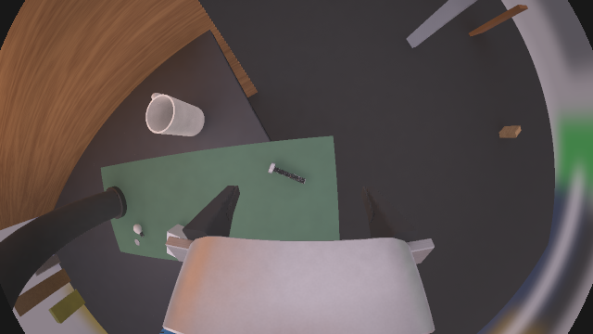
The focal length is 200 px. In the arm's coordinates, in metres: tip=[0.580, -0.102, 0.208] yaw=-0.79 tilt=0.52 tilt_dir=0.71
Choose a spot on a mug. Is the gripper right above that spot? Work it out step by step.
Mug: pixel (182, 117)
Spot straight below the gripper: (295, 161)
Gap right in the image: about -0.192 m
Gap up in the image: about 0.080 m
Image right, in the arm's axes = (cos(yaw), sin(yaw)) = (cos(-0.79), sin(-0.79)) = (0.704, -0.710)
Image up, in the arm's axes = (-sin(yaw), cos(yaw)) = (0.710, 0.704)
Move = gap right * image right + gap up * image up = -0.192 * (0.704, -0.710) + 0.080 * (0.710, 0.704) = (-0.078, 0.193) m
Target = tip + move = (0.580, -0.102) + (-0.078, 0.193) = (0.502, 0.091) m
Distance to move = sqrt((-0.078)^2 + 0.193^2) = 0.208 m
Lined up (within 0.02 m)? 0.208 >= 0.02, so no
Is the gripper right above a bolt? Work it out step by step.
Bolt: pixel (284, 173)
Spot straight below the gripper: (295, 161)
Gap right in the image: about -0.020 m
Gap up in the image: about -0.022 m
Image right, in the arm's axes = (cos(yaw), sin(yaw)) = (cos(-0.79), sin(-0.79)) = (0.704, -0.710)
Image up, in the arm's axes = (-sin(yaw), cos(yaw)) = (0.710, 0.704)
Move = gap right * image right + gap up * image up = -0.020 * (0.704, -0.710) + (-0.022) * (0.710, 0.704) = (-0.030, -0.001) m
Target = tip + move = (0.580, -0.102) + (-0.030, -0.001) = (0.550, -0.103) m
Distance to move = sqrt((-0.030)^2 + (-0.001)^2) = 0.030 m
Lined up (within 0.02 m)? 0.030 >= 0.02, so no
